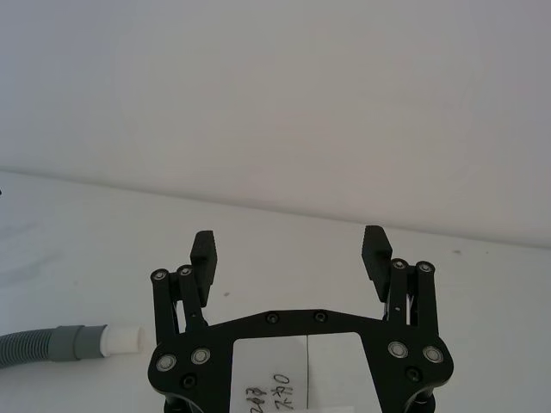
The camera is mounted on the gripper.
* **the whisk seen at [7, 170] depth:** No whisk visible.
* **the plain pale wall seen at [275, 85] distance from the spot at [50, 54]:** 29.9 cm.
